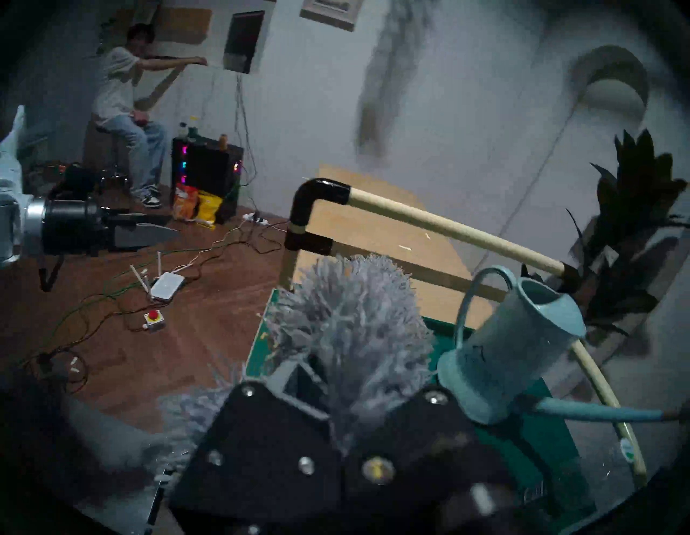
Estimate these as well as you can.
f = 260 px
For this image, determine the depth of the surface at [367, 25]. Answer: 1.62 metres
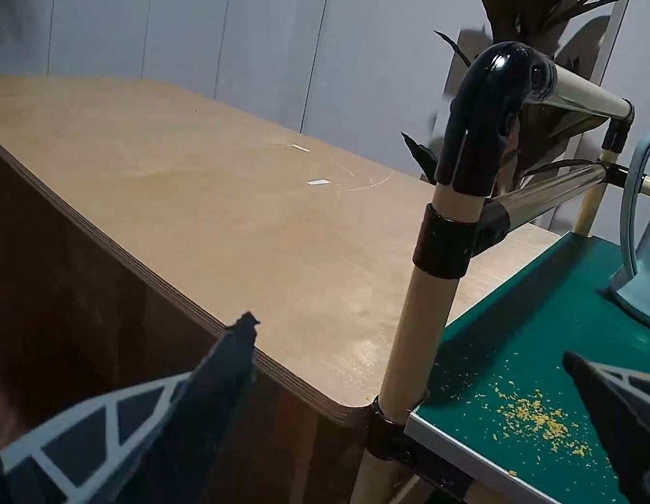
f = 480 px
For this image, determine the depth of the surface at [356, 386]. Answer: 0.33 metres
